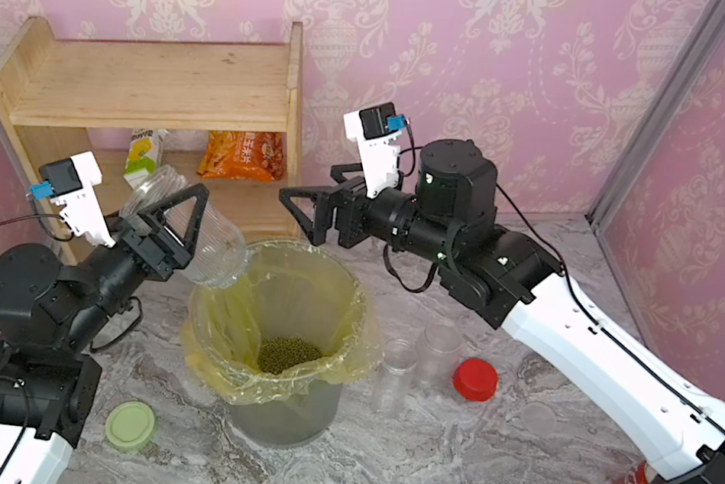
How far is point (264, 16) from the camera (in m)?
0.921
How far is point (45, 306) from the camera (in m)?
0.460
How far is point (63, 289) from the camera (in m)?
0.469
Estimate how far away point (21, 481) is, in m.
0.442
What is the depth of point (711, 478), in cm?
41.1
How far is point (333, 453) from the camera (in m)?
0.906
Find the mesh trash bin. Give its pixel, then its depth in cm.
(299, 417), 82.1 cm
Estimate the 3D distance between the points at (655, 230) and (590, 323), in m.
0.750
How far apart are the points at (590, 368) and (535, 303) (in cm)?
6.8
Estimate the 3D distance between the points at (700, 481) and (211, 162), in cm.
79.0
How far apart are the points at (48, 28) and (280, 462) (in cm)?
75.8
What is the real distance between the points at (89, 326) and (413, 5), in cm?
71.5
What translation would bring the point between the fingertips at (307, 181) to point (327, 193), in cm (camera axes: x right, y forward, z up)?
1.8, -10.1, -2.8
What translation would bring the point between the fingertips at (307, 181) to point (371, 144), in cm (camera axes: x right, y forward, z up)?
6.5, -8.9, 2.5
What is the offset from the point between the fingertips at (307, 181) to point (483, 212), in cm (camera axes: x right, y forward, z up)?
16.1, -15.2, -5.3
